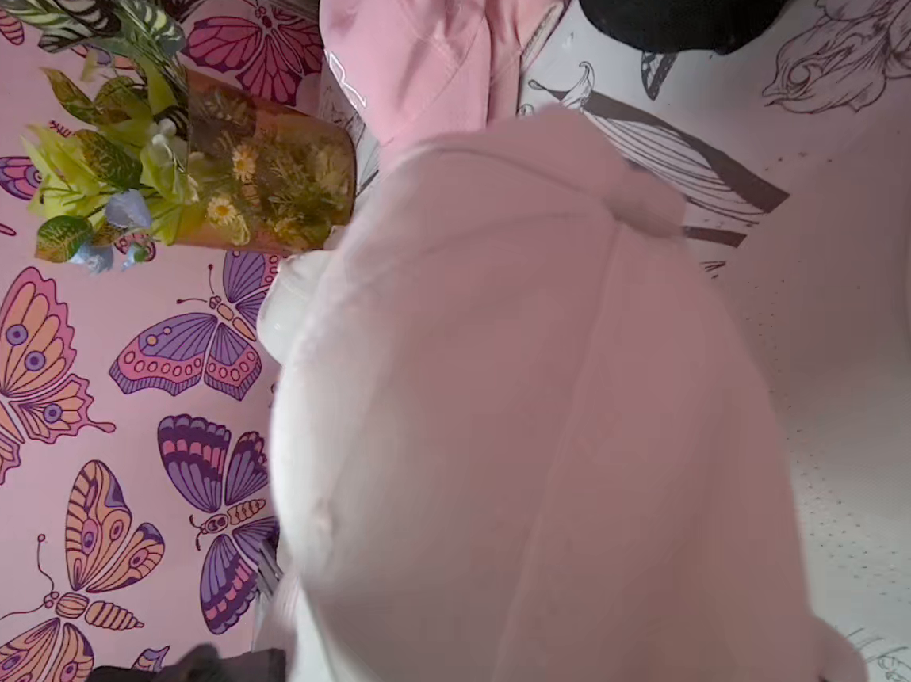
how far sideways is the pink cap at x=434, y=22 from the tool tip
left 3cm
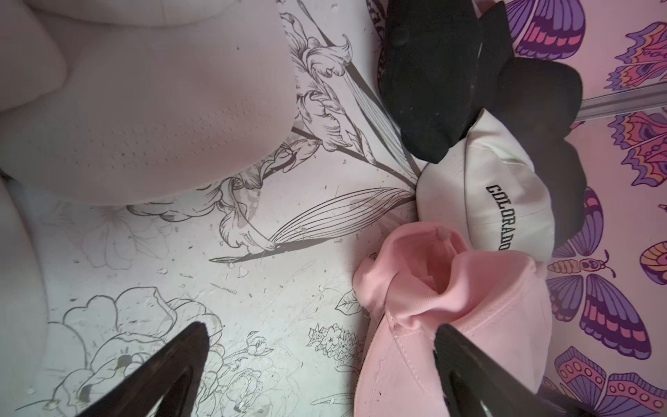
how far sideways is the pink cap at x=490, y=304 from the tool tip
right 12cm
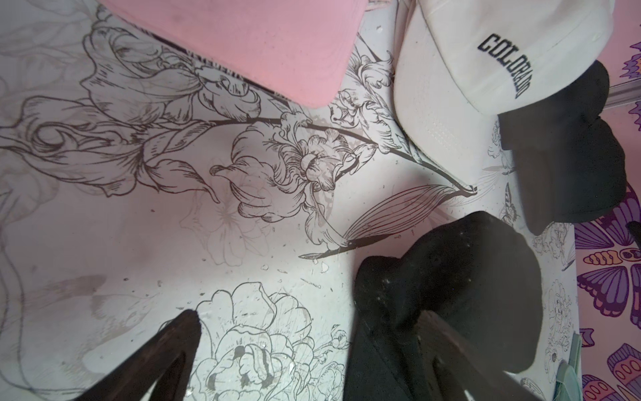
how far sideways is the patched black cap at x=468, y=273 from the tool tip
right 10cm
